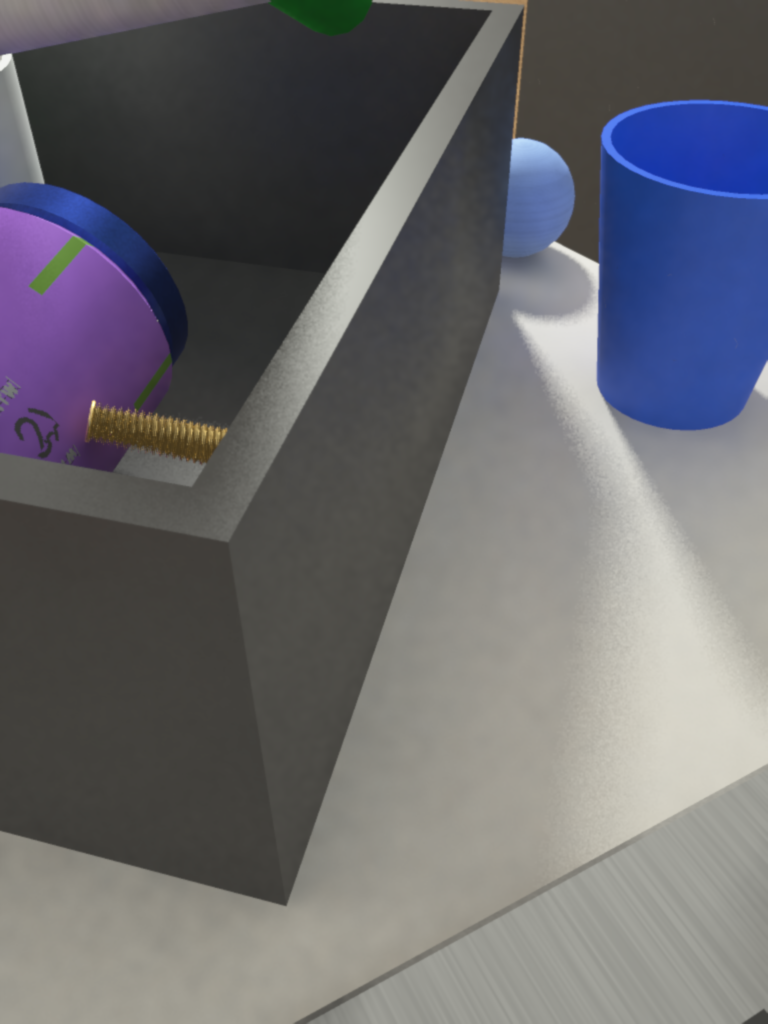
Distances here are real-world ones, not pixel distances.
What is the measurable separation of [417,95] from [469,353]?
106 mm

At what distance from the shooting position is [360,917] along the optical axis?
220 millimetres

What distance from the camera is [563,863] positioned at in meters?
0.23

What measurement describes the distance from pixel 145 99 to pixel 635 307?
9.18 inches

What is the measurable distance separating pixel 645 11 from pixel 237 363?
0.59m

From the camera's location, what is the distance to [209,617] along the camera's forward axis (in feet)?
0.51

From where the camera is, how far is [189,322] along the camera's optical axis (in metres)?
0.41

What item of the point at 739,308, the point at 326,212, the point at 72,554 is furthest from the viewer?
the point at 326,212

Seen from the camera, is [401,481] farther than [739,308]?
No

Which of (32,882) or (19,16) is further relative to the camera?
(19,16)

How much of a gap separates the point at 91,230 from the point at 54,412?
61 millimetres

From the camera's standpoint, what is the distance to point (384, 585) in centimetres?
27.6

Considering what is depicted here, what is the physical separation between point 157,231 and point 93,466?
0.724 ft

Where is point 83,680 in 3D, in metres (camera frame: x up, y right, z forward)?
(-0.032, -0.057, 0.178)

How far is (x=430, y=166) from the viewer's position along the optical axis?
0.799 ft

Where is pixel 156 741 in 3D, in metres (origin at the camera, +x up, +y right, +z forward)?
(-0.045, -0.045, 0.186)

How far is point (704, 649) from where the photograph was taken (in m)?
0.28

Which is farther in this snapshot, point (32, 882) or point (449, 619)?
point (449, 619)

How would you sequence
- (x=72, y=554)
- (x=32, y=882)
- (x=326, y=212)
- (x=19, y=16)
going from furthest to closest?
(x=326, y=212) > (x=19, y=16) > (x=32, y=882) > (x=72, y=554)

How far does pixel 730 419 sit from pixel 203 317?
224mm

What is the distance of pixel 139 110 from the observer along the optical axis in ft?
1.35

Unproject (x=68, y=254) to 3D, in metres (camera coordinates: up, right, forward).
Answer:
(0.073, -0.089, 0.265)

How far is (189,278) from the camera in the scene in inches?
17.27
